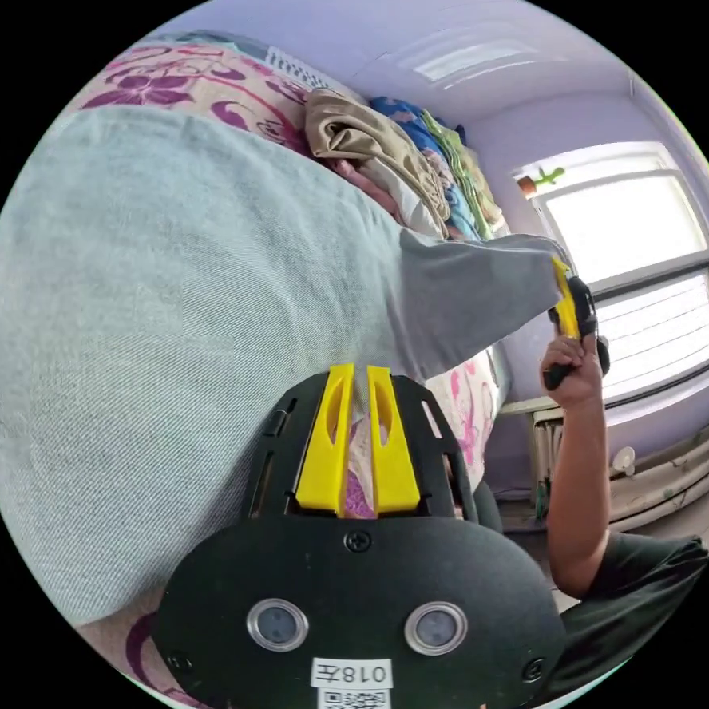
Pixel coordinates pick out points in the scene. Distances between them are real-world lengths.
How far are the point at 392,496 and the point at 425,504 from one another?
11mm

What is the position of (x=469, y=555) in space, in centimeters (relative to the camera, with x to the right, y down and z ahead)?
(2.8, 5.0, 3.7)

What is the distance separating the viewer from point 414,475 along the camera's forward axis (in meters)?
0.066

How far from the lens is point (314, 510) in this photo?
5.9cm

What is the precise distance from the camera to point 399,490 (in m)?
0.062

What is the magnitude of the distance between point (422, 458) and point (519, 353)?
57.38 inches

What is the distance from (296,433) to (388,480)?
0.039 metres

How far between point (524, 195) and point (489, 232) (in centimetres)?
80.5

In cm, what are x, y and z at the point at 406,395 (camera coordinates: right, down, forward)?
(2.4, 1.9, 9.9)

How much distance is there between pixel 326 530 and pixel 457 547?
0.034 metres

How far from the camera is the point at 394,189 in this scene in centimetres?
37.8

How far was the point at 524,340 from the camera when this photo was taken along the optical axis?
1130 mm

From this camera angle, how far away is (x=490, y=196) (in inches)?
37.90

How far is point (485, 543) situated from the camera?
0.039 meters

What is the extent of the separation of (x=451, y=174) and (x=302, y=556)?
45.39 inches

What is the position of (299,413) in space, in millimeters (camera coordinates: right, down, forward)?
(-23, 25, 90)

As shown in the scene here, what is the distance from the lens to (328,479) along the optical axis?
0.066 meters

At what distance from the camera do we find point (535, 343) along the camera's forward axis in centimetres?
108.1
